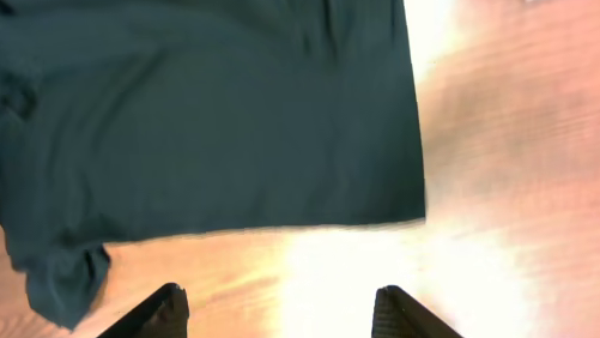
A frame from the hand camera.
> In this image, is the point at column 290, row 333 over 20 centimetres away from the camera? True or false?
true
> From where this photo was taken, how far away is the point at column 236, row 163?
37.9 centimetres or so.
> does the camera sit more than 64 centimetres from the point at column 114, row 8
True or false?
false
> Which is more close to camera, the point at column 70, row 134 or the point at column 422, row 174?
It's the point at column 422, row 174.
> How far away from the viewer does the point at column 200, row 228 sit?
Depth: 40.7 centimetres.
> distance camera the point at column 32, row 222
Approximately 44.7 centimetres.
